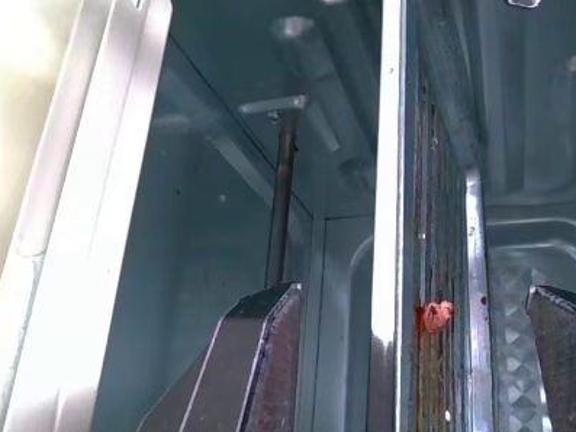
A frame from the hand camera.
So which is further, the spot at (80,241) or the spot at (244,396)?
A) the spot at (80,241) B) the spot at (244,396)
A)
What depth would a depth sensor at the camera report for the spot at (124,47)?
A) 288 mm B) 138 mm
B)
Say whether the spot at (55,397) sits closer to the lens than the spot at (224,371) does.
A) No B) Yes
A)
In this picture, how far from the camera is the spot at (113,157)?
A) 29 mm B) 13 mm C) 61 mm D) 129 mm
D)
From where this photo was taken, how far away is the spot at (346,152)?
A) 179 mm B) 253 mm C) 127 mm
B)
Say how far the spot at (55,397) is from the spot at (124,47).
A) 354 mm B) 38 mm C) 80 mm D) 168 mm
C)
